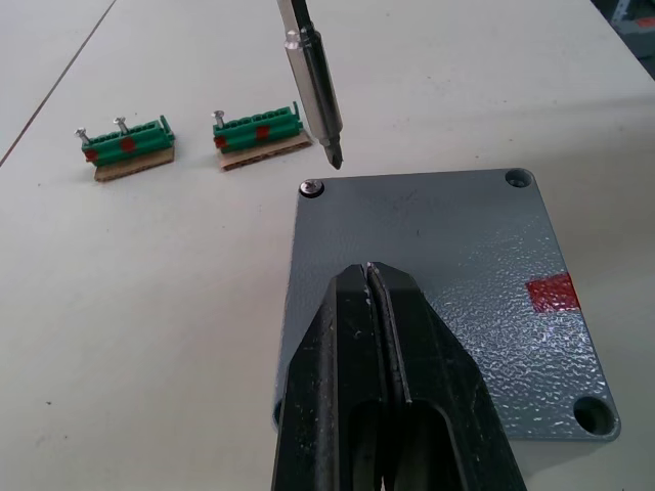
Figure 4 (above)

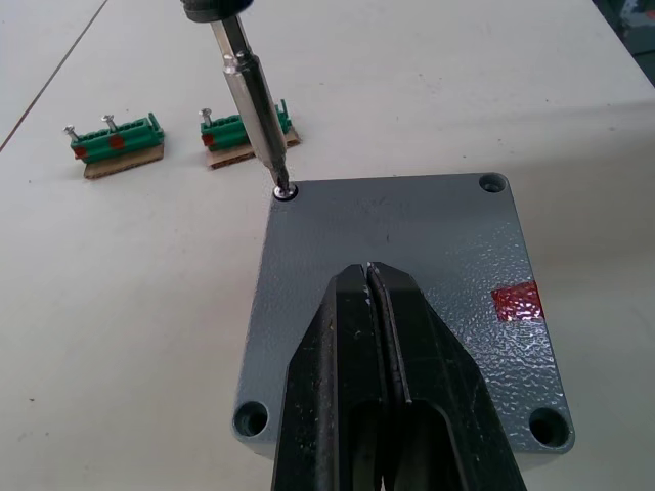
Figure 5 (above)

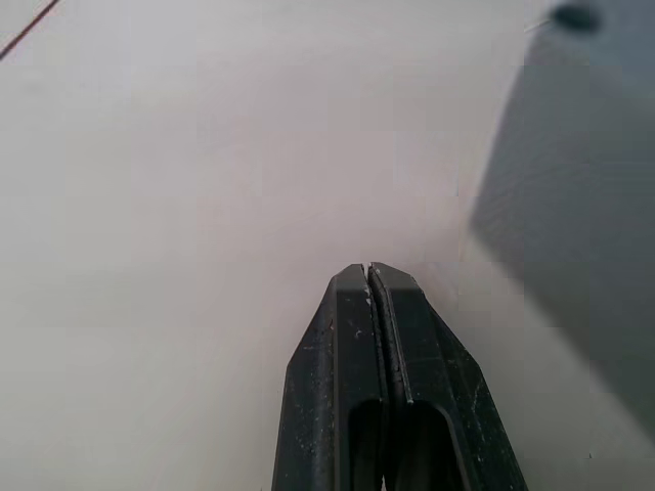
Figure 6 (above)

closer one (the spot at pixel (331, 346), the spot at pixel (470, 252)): the spot at pixel (331, 346)
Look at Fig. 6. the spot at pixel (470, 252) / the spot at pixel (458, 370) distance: 43 millimetres
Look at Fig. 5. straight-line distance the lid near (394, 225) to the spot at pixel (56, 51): 332 millimetres
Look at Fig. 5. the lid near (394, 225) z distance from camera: 115 millimetres
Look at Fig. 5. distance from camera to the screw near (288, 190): 123 millimetres
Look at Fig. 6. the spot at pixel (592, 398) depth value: 84 millimetres
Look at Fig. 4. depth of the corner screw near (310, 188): 128 millimetres
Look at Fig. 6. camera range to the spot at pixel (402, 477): 61 millimetres
